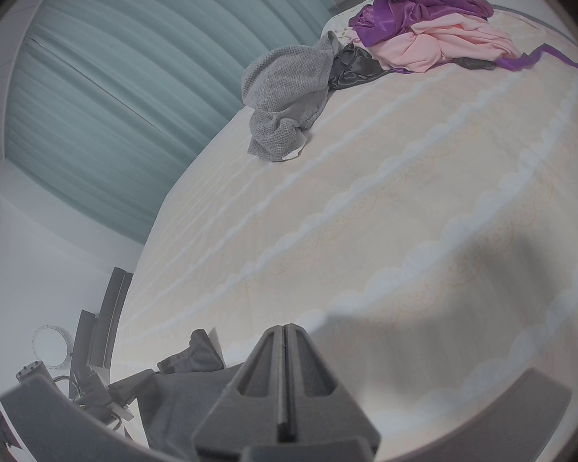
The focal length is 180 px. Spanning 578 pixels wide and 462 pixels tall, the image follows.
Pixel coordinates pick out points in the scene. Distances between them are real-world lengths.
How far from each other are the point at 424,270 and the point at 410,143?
0.111 metres

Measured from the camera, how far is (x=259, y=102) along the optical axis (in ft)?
0.717

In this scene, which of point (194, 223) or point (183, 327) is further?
point (194, 223)

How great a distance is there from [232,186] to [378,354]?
322mm

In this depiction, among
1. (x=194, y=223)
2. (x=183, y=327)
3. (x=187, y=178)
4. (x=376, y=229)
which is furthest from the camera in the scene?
(x=187, y=178)

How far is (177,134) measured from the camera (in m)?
1.196

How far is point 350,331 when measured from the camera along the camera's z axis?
0.098 m

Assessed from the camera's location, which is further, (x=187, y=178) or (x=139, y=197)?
(x=139, y=197)

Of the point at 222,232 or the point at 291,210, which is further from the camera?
the point at 222,232

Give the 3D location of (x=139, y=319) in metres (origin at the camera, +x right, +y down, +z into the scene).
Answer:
(-0.431, 0.255, 0.379)

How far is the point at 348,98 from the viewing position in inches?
9.04

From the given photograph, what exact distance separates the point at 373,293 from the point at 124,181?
86.73 inches

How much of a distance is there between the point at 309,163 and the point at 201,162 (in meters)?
0.774

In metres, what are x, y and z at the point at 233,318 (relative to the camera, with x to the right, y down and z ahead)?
(-0.055, 0.087, 0.162)

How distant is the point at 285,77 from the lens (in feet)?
0.745

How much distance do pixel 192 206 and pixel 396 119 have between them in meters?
0.497

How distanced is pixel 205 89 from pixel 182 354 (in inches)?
59.67

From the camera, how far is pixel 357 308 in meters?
0.103

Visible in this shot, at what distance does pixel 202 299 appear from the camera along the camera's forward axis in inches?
8.36

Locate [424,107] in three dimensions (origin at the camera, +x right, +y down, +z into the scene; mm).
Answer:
(140, -127, 135)

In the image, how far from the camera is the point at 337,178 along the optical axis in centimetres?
16.5

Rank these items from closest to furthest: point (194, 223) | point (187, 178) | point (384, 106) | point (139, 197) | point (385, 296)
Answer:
point (385, 296)
point (384, 106)
point (194, 223)
point (187, 178)
point (139, 197)

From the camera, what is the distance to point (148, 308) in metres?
0.353
